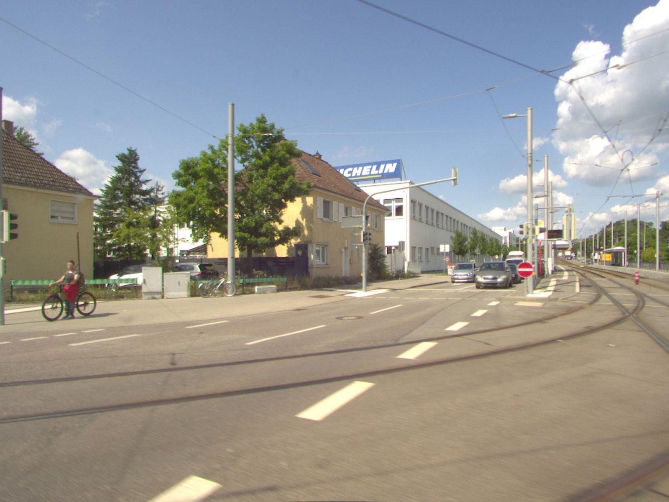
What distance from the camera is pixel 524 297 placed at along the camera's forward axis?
1748 cm

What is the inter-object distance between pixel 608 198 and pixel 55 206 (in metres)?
37.4

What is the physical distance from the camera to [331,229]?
91.8 ft

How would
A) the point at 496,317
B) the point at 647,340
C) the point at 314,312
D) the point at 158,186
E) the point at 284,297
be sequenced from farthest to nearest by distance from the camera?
the point at 158,186, the point at 284,297, the point at 314,312, the point at 496,317, the point at 647,340

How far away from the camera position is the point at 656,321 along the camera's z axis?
1047 cm

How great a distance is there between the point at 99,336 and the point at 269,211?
599 inches

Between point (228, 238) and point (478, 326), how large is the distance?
55.5 feet

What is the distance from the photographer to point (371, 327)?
9989mm

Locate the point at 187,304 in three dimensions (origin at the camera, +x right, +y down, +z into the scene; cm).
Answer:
(-581, 203, 1624)

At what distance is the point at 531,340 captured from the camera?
7.88m

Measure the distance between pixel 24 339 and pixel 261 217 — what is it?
1406 centimetres

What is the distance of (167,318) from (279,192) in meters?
10.0

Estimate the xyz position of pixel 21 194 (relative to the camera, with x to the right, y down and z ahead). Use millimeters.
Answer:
(-19311, -3345, 25297)

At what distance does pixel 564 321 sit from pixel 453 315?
112 inches

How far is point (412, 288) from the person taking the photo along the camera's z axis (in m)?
26.6

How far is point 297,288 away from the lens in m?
22.5

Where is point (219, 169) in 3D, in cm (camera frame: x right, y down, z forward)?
(-620, -423, 2217)

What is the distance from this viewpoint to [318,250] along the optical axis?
26979 millimetres

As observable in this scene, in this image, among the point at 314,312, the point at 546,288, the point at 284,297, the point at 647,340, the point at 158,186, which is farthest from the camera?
the point at 158,186

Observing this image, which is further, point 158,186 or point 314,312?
point 158,186

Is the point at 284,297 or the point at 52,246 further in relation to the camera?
the point at 52,246

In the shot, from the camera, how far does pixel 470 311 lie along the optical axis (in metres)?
12.9
